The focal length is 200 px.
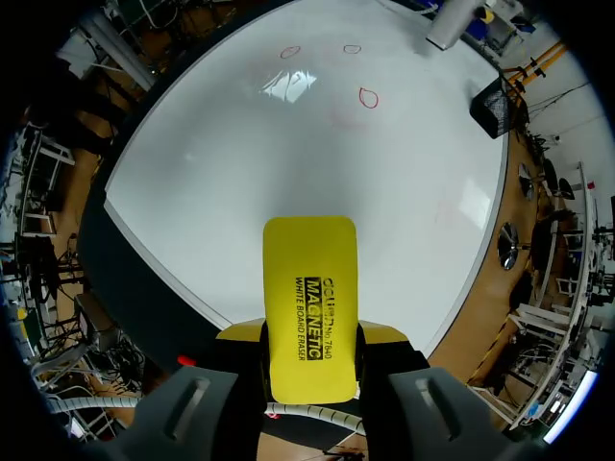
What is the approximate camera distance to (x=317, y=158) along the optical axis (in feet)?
0.723

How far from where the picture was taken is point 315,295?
0.294 feet

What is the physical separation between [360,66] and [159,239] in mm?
387

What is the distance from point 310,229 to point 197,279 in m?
0.190

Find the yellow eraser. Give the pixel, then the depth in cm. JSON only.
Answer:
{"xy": [310, 307], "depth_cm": 8.8}

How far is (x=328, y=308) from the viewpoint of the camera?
0.089 meters

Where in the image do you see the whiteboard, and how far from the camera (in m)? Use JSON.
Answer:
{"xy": [239, 182], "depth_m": 0.218}

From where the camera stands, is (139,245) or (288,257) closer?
(288,257)

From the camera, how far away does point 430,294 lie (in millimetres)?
219

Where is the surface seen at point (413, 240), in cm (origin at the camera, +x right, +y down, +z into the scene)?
(12.0, 0.6, 22.0)

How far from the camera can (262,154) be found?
0.219 meters

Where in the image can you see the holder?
[490,100]

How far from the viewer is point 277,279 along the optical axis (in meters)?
0.091

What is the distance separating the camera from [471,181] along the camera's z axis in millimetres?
226

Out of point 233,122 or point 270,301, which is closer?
point 270,301

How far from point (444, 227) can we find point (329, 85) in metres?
0.245

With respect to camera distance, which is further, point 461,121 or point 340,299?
point 461,121

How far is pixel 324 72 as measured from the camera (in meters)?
0.225

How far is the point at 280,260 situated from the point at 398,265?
172 millimetres

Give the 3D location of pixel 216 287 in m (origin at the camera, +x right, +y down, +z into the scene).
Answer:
(-0.112, 0.062, 0.213)
